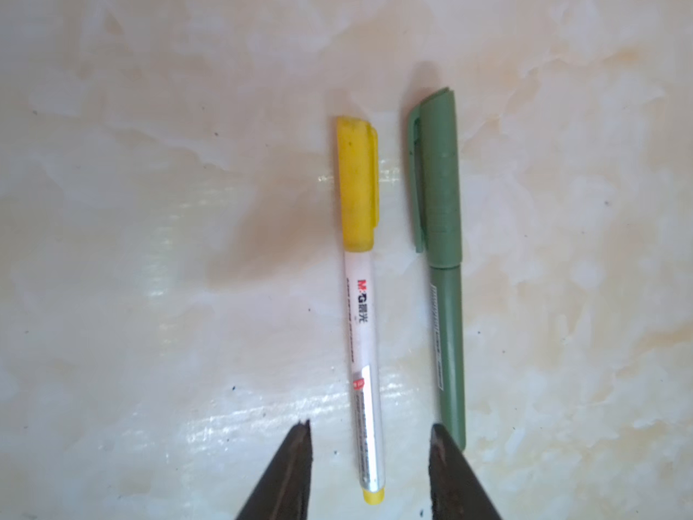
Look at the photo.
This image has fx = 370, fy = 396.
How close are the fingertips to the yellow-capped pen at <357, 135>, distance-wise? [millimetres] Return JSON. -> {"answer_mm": 83}
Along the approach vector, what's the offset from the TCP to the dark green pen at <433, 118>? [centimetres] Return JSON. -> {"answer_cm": 6.3}
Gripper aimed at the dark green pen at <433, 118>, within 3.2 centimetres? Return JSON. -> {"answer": false}
